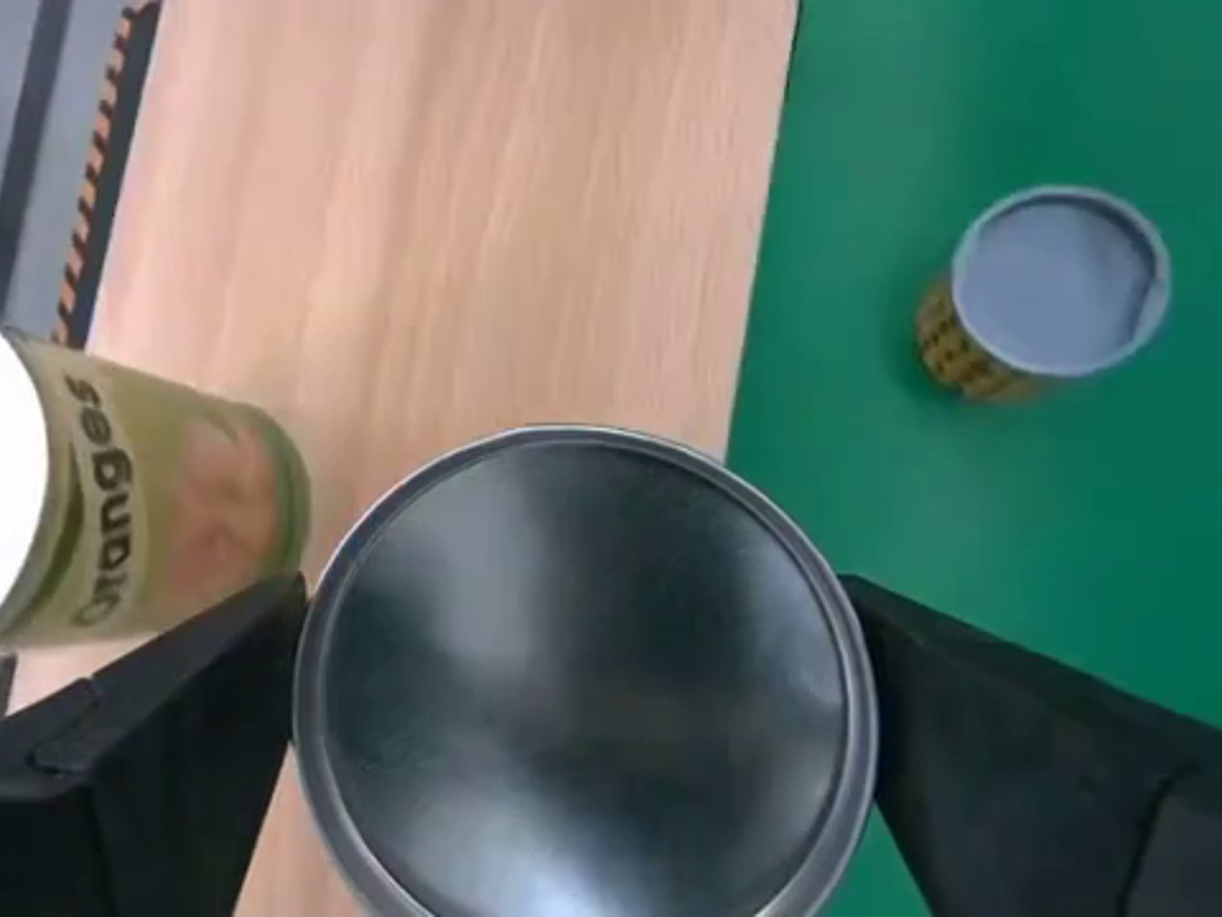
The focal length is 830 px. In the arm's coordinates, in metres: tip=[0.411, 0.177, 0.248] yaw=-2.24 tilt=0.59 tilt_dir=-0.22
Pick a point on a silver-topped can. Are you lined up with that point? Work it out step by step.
Silver-topped can: pixel (584, 668)
Where the gripper would land: (567, 610)
Gap right in the picture ~ 0.004 m
Gap up in the picture ~ -0.007 m
Picture right, in the arm's axes = (cos(yaw), sin(yaw)) = (cos(-2.24), sin(-2.24)) = (-0.620, -0.784)
Picture up, in the arm's axes = (-sin(yaw), cos(yaw)) = (0.784, -0.620)
Move = gap right * picture right + gap up * picture up = 0.004 * (-0.620, -0.784) + (-0.007) * (0.784, -0.620) = (-0.008, 0.001) m
Goal = tip + move = (0.411, 0.177) + (-0.008, 0.001) = (0.403, 0.178) m
Distance to move = sqrt((-0.008)**2 + 0.001**2) = 0.008 m
Lined up (within 0.02 m)? 0.008 < 0.02, so yes
